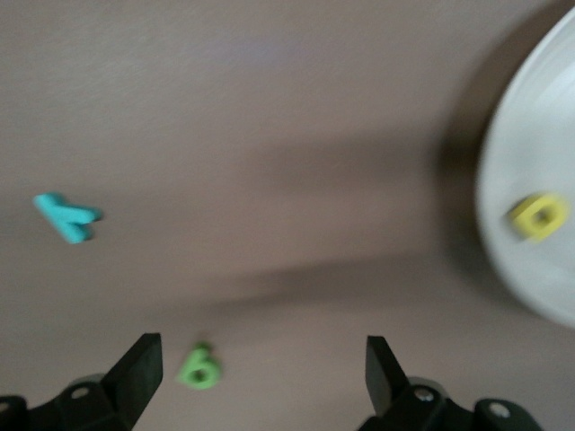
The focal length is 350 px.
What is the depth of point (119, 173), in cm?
20.6
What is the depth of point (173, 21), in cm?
18.2
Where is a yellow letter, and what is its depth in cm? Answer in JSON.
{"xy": [538, 217], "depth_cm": 20.3}
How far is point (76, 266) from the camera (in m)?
0.225
